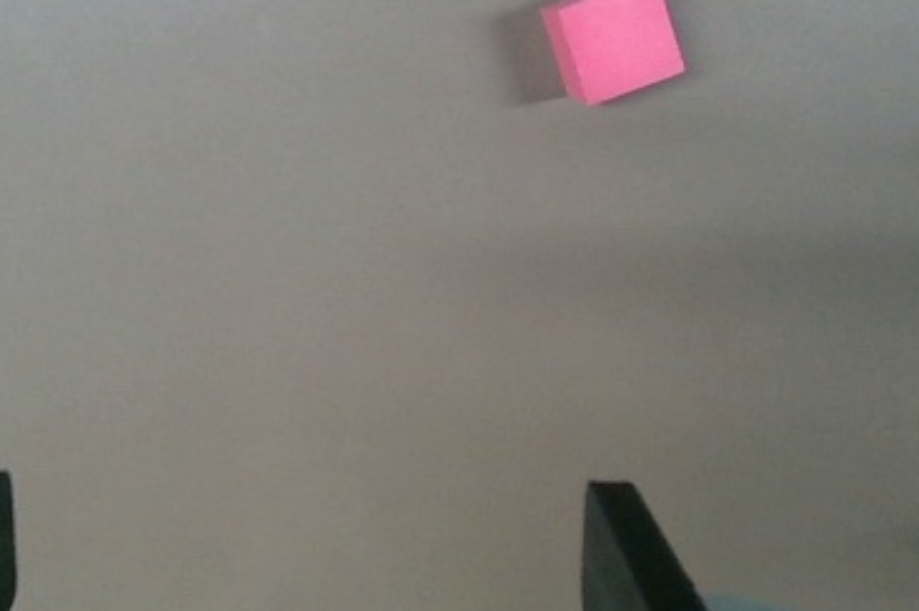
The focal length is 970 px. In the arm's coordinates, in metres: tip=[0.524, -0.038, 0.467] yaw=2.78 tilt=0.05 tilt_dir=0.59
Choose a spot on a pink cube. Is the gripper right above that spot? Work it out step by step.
Pink cube: at (612, 33)
Where the gripper would land: (369, 167)
Offset right in the picture ≈ 0.143 m
Offset up in the picture ≈ 0.084 m
Picture right, in the arm's axes = (cos(yaw), sin(yaw)) = (cos(2.78), sin(2.78)) = (-0.935, 0.354)
Picture up, in the arm's axes = (-sin(yaw), cos(yaw)) = (-0.354, -0.935)
Move = offset right × picture right + offset up × picture up = 0.143 × (-0.935, 0.354) + 0.084 × (-0.354, -0.935) = (-0.163, -0.028) m
Goal = tip + move = (0.524, -0.038) + (-0.163, -0.028) = (0.361, -0.066) m
Distance to move = √((-0.163)² + (-0.028)²) = 0.165 m
Lined up (within 0.02 m)? 0.165 ≥ 0.02, so no
